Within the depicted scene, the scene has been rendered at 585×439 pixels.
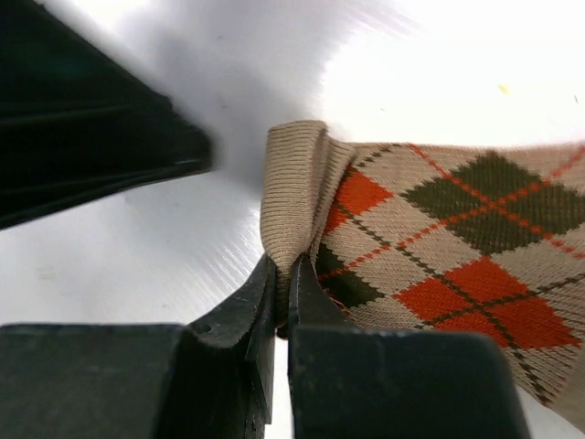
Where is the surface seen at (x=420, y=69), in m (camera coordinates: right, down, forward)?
(0.046, -0.057, 0.138)

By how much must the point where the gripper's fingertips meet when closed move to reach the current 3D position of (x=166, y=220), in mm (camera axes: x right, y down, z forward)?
(-64, -17, 38)

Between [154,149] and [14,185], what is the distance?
0.037m

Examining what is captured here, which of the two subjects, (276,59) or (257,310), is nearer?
(257,310)

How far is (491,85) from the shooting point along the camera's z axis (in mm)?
129

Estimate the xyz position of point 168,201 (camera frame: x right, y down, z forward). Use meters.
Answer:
(-0.068, -0.008, 0.187)

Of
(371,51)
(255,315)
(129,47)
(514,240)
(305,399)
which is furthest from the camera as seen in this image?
(129,47)

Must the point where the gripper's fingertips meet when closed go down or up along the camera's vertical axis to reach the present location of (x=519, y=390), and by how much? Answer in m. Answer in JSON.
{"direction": "down", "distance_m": 0.044}

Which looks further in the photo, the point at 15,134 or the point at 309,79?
the point at 309,79

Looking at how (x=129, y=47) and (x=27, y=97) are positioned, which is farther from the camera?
(x=129, y=47)

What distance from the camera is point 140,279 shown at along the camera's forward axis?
196mm

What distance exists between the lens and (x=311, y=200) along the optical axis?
0.136 meters

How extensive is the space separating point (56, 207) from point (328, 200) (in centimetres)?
9.1

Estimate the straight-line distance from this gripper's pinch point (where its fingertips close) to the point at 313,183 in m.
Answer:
0.035

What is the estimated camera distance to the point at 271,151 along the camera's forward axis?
5.68 inches

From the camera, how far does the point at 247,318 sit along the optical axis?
0.081m

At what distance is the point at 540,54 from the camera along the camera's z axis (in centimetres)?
12.3

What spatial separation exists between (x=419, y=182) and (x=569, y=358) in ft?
0.249

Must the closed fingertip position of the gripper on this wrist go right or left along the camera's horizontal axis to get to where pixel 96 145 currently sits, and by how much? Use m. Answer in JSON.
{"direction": "left", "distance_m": 0.053}

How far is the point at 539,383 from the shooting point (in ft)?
0.397

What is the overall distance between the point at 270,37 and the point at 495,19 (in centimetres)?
9.1

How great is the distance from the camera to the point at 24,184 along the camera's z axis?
0.310ft

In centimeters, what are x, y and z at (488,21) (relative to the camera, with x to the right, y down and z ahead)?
(6.8, -7.1, 12.8)

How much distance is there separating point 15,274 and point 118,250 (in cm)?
9.8

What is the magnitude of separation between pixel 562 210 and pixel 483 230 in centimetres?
2.4

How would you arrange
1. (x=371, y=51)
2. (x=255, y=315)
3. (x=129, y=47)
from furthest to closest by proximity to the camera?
(x=129, y=47) → (x=371, y=51) → (x=255, y=315)

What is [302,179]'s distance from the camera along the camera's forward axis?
5.38 inches
